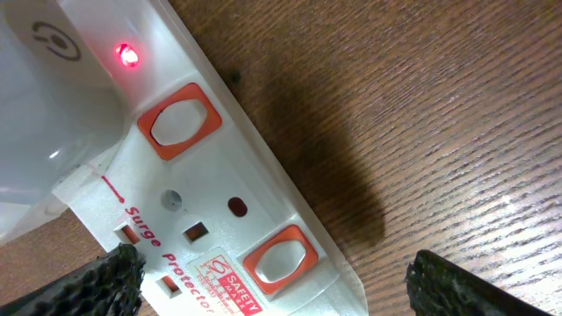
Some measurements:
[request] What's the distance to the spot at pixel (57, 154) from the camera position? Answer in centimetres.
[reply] Depth: 6.3 centimetres.
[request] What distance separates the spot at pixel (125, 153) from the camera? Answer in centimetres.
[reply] Estimated at 9.0 centimetres.
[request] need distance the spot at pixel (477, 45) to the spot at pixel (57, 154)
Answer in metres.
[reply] 0.121 metres
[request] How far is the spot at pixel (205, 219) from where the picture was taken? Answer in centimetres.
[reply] I'd say 9.4 centimetres.
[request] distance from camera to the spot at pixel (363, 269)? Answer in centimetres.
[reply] 11.7 centimetres, roughly.
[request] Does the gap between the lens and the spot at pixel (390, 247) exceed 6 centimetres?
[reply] Yep.
